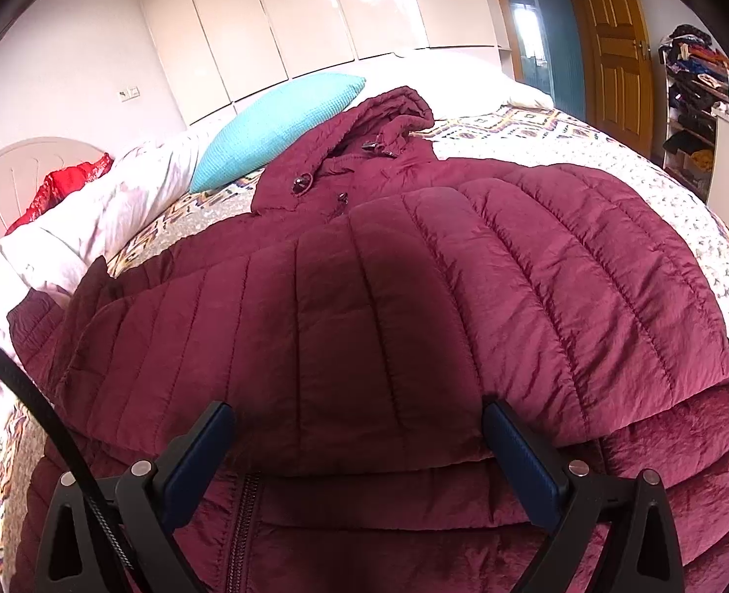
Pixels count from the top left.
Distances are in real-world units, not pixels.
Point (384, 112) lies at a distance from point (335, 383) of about 15.9 inches.
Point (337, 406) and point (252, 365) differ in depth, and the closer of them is point (337, 406).
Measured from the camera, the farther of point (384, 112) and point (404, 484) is point (384, 112).
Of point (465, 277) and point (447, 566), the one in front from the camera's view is point (447, 566).
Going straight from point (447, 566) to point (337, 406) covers 2.8 inches.
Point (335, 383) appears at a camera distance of 4.5 inches.
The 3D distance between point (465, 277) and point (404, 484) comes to 3.6 inches.
